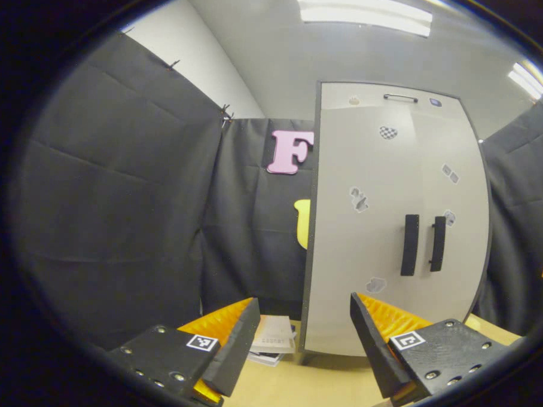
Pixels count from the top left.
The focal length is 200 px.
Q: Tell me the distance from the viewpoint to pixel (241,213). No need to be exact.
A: 1010 millimetres
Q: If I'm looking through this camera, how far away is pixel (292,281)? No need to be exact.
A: 893 millimetres
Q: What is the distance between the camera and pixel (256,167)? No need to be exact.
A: 1036 millimetres
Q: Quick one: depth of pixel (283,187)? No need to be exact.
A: 983 millimetres
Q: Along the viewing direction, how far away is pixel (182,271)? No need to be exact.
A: 870 millimetres
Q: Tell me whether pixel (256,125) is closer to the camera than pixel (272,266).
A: No
